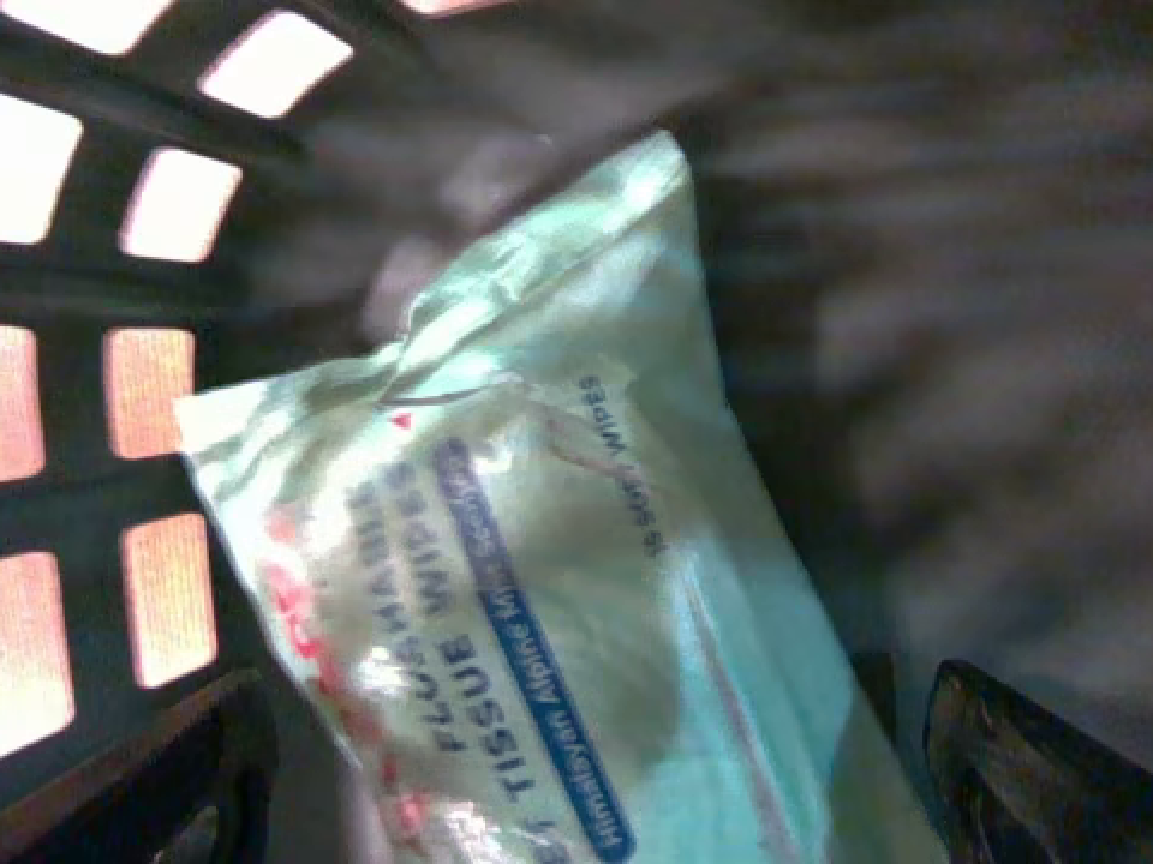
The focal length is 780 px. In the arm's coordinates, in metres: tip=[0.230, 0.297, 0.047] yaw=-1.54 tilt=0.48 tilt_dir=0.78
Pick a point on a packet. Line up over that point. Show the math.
Packet: at (546, 625)
Going straight down, the gripper lands at: (598, 710)
Gap right in the image ≈ -0.002 m
Gap up in the image ≈ 0.014 m
Image right, in the arm's axes = (cos(yaw), sin(yaw)) = (cos(-1.54), sin(-1.54)) = (0.031, -1.000)
Image up, in the arm's axes = (-sin(yaw), cos(yaw)) = (1.000, 0.031)
Move = gap right × image right + gap up × image up = -0.002 × (0.031, -1.000) + 0.014 × (1.000, 0.031) = (0.014, 0.002) m
Target = tip + move = (0.230, 0.297) + (0.014, 0.002) = (0.244, 0.299) m
Distance to move = √(0.014² + 0.002²) = 0.014 m
Lined up to begin with (within 0.02 m)? 0.014 < 0.02, so yes
